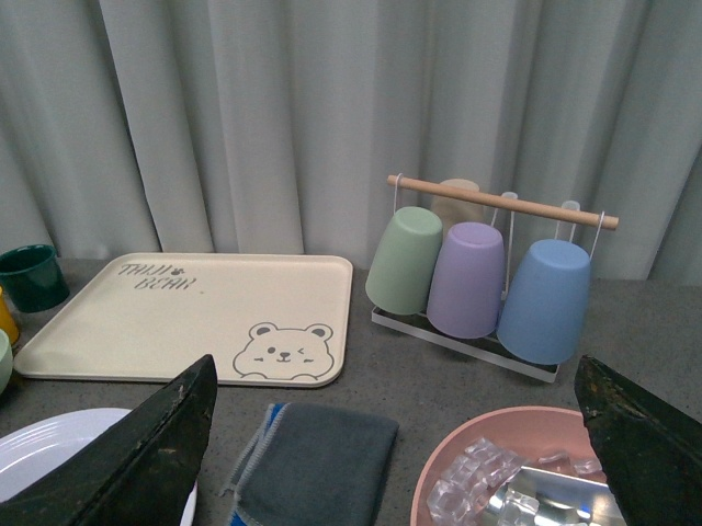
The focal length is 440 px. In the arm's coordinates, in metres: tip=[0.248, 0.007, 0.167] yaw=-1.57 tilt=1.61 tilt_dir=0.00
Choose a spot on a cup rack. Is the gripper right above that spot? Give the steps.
Cup rack: at (472, 349)
Spot straight below the gripper: below the image
Error right in the image ≈ 0.124 m
Error up in the image ≈ 0.327 m
Image right, in the arm's axes = (cos(yaw), sin(yaw)) = (cos(-1.57), sin(-1.57)) = (0.001, -1.000)
Image up, in the arm's axes = (-sin(yaw), cos(yaw)) = (1.000, 0.001)
Move = error right × image right + error up × image up = 0.124 × (0.001, -1.000) + 0.327 × (1.000, 0.001) = (0.327, -0.124) m
New position = tip + move = (0.248, 0.007) + (0.327, -0.124) = (0.575, -0.117) m
Distance to move = √(0.327² + (-0.124)²) = 0.350 m
Lined up (within 0.02 m)? 0.350 ≥ 0.02, so no
